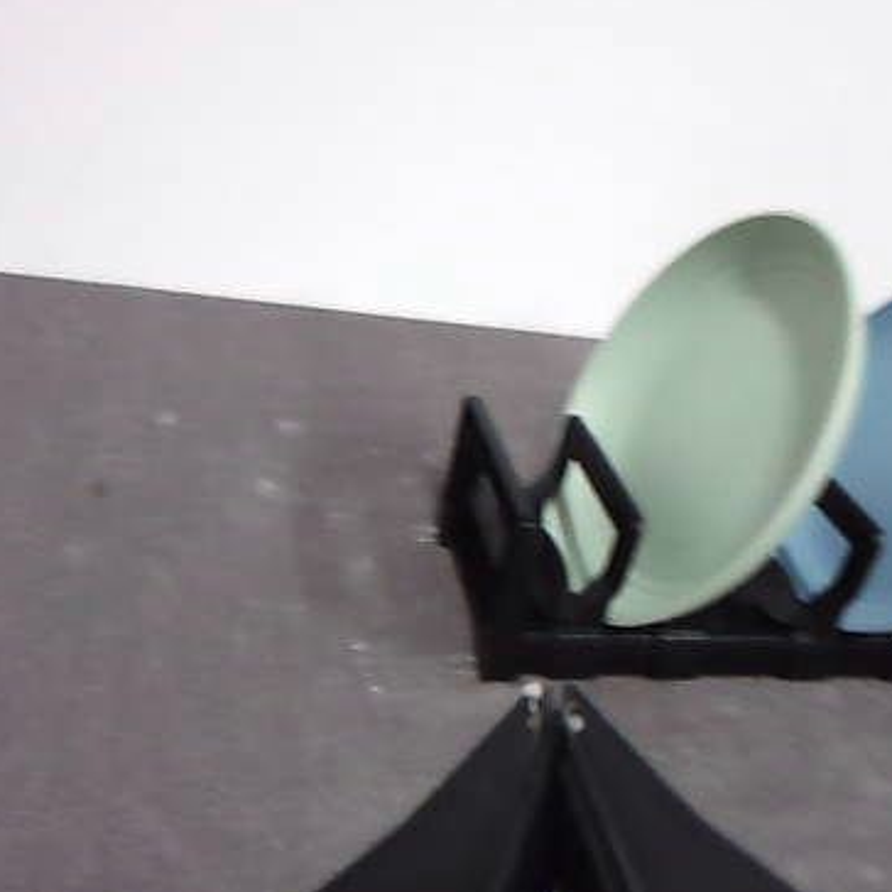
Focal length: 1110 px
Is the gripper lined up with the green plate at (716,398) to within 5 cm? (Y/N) N
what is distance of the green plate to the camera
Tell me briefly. It's about 53 cm away.
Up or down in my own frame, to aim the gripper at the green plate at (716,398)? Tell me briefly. Go down.
